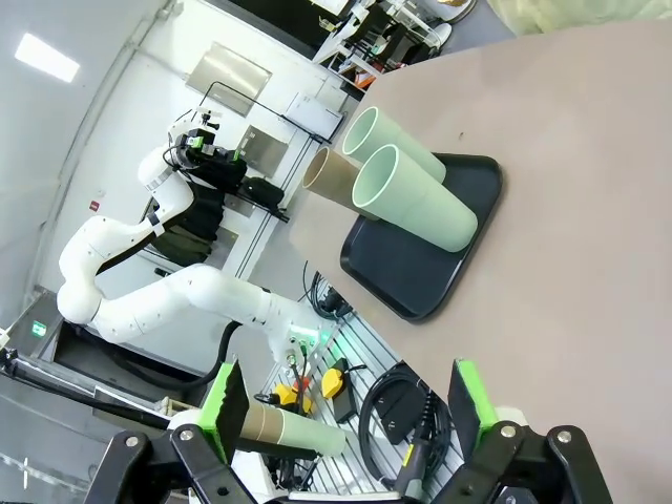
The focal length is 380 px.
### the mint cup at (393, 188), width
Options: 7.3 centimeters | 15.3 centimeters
7.3 centimeters

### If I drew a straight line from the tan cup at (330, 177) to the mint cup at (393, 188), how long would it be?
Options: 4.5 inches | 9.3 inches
9.3 inches

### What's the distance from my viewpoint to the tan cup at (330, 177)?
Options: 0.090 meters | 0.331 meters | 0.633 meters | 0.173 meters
0.633 meters

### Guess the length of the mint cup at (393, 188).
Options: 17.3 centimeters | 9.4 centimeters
17.3 centimeters

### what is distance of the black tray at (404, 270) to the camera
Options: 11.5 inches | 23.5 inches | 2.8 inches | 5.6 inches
23.5 inches

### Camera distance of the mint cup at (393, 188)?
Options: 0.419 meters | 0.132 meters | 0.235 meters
0.419 meters

